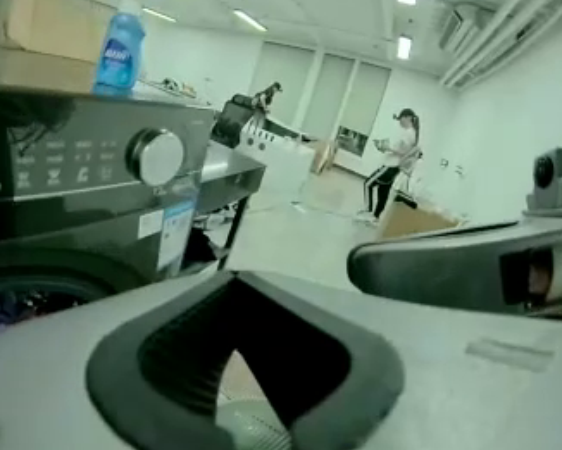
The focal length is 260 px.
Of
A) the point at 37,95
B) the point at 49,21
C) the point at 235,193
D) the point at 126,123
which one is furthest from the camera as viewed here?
the point at 235,193

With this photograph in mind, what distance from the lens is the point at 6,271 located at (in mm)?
173

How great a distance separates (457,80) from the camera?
3.673m

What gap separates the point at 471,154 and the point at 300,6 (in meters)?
3.294

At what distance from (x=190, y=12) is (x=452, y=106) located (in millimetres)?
5280

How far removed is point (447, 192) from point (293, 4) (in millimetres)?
3655

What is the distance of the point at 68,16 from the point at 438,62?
5.142 m

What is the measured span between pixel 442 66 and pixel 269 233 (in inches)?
168.15

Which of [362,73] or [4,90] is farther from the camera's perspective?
[362,73]

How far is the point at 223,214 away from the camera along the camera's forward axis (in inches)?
85.22

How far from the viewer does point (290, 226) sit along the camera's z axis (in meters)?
2.651

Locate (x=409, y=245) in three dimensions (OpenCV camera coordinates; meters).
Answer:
(0.053, 0.010, 0.109)

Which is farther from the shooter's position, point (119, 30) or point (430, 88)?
point (430, 88)

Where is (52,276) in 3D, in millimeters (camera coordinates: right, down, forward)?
(-237, 73, 225)

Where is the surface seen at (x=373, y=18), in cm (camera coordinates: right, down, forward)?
(147.7, -280.9, 292.4)

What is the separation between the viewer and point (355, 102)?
180.95 inches

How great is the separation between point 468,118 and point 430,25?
1543 millimetres

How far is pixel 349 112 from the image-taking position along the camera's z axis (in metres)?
4.666

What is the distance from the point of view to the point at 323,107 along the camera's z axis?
4660 millimetres

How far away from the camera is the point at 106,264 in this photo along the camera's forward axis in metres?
0.274

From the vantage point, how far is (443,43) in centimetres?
273.0

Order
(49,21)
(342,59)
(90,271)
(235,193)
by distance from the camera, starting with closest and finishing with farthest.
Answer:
1. (90,271)
2. (49,21)
3. (235,193)
4. (342,59)

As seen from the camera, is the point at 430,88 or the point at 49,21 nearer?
the point at 49,21
